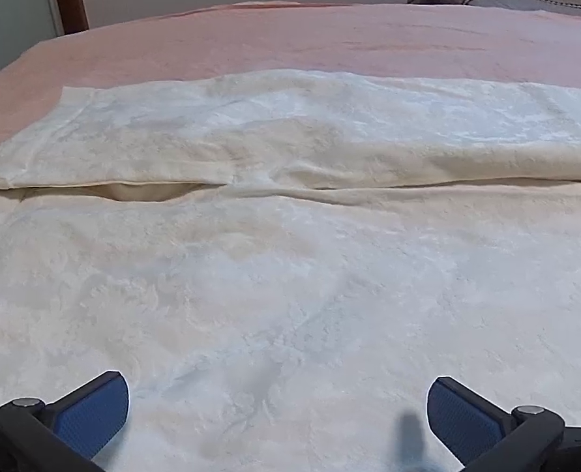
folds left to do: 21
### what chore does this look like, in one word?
bedmaking

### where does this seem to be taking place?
it looks like it's over a bed covered in soft fabric.

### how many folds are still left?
21 folds left

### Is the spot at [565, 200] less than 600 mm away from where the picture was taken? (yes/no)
yes

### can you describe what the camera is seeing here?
a pale cream patterned cover fills most of the view, with its far edge folded back over itself. beyond it is a pink cloth, and two dark gripper fingers with blue pads poke in at the bottom corners. the gripper doesn't seem to be holding anything.

